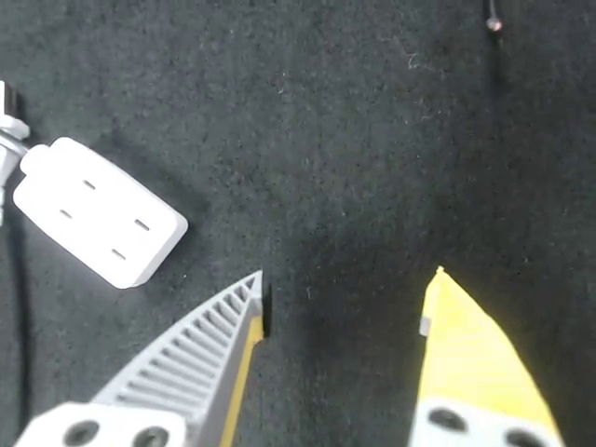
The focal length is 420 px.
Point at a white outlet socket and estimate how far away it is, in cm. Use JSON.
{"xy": [98, 224], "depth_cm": 13.9}
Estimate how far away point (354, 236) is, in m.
0.157
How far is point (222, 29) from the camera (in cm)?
16.5
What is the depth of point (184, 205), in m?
0.159
